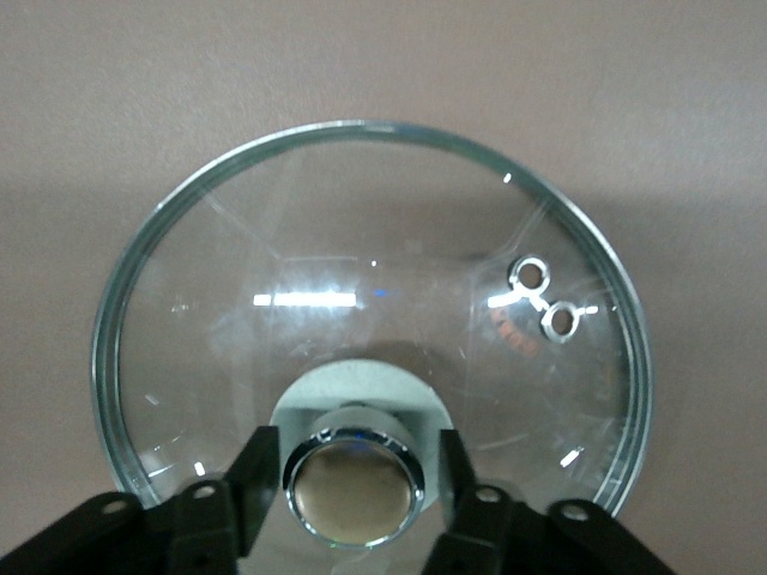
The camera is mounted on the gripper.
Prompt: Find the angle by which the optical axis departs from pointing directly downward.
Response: 12 degrees

